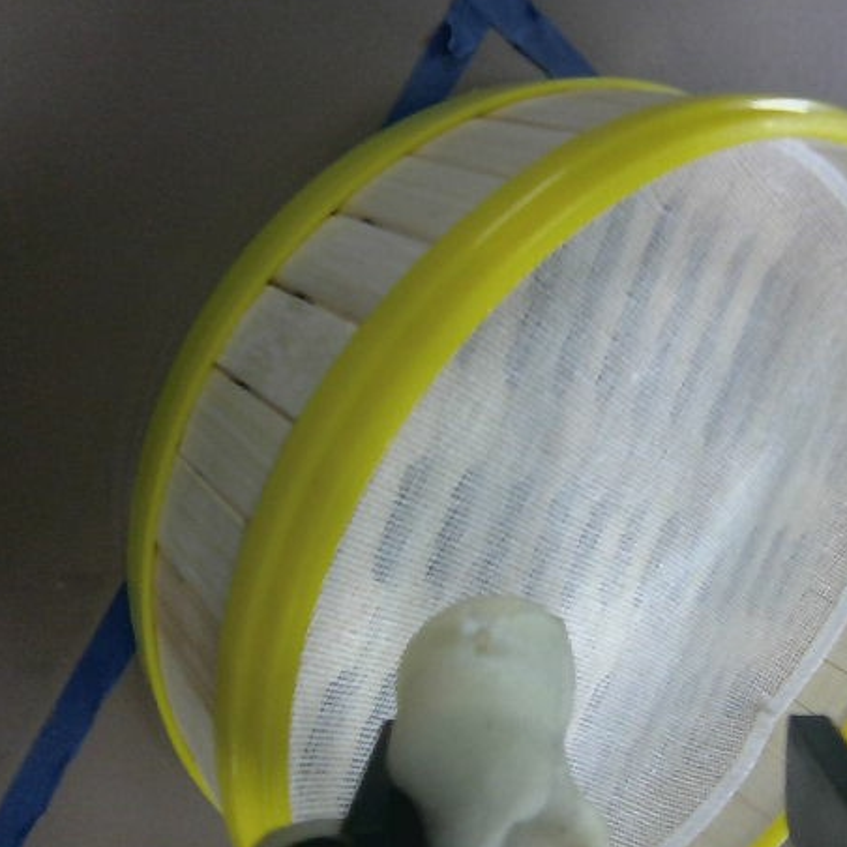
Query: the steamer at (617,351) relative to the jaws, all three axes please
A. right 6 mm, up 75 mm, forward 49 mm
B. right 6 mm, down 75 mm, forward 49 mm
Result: A. right 6 mm, up 75 mm, forward 49 mm
